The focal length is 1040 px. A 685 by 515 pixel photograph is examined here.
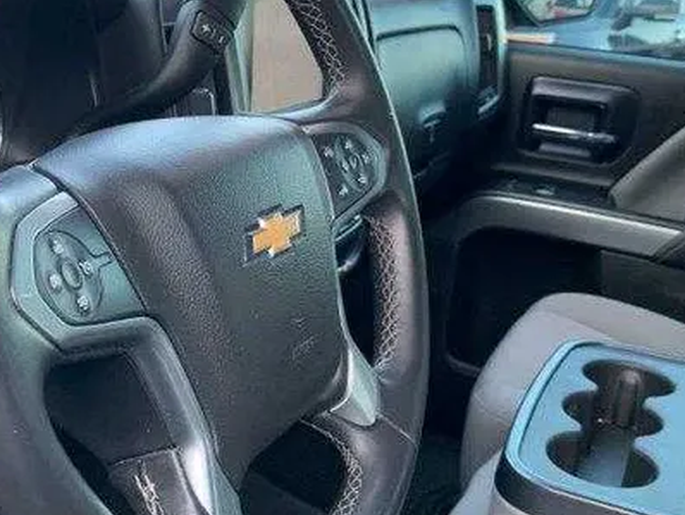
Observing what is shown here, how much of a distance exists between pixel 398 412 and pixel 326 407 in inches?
3.4

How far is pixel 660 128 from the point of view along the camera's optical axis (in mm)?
2281

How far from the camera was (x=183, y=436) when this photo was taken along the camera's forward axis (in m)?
0.75

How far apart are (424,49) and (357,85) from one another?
3.26ft

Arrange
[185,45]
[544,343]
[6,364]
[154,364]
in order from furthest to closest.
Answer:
[544,343] → [185,45] → [154,364] → [6,364]

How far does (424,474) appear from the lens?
2.23 meters

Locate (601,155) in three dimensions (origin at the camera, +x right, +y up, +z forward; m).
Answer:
(0.57, 0.22, 2.34)

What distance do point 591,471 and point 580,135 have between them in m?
1.26

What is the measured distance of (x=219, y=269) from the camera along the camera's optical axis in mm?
811

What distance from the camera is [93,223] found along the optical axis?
0.72 m

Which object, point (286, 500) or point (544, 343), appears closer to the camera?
point (544, 343)

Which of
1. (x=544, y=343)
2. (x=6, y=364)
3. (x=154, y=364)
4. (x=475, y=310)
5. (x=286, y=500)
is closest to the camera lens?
(x=6, y=364)

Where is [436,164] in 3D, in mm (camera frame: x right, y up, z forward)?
(195, 195, 2199)

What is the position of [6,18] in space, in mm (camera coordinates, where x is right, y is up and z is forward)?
(-363, 259, 1089)

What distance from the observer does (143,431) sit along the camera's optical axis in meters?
0.75

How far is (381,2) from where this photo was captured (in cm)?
193

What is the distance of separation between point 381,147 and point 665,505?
45 cm

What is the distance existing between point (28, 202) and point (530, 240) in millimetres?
1787

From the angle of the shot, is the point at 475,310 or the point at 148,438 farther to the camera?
the point at 475,310

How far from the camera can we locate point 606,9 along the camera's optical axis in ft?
7.92

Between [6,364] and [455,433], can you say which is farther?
[455,433]

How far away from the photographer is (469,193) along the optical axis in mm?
2399

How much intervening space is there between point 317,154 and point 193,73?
26 centimetres
